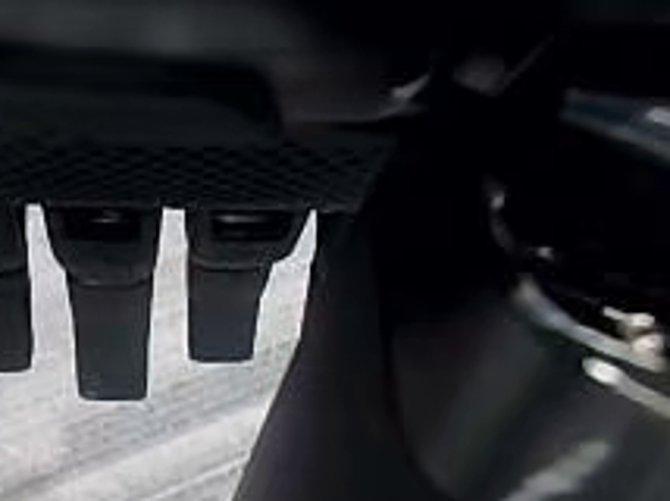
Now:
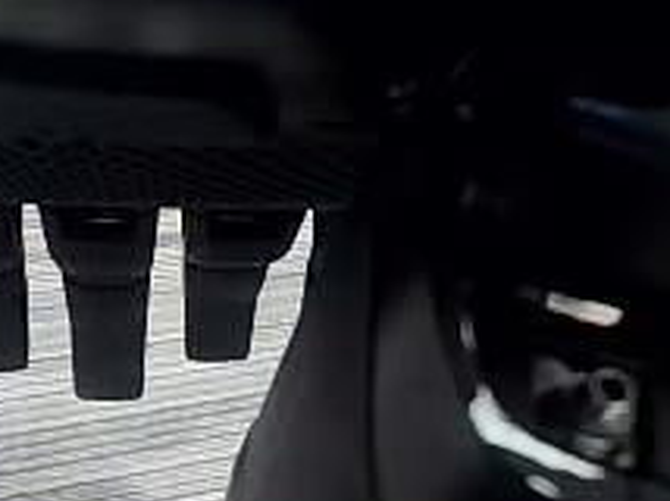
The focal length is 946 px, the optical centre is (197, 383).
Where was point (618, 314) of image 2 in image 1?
moved
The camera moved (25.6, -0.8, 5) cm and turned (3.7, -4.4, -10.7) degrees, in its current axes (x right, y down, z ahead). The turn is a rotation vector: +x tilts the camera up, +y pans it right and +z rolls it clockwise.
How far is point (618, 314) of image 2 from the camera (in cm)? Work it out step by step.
Match in image 1: it moved, so can't triangulate
Estimated depth: about 6.2 cm
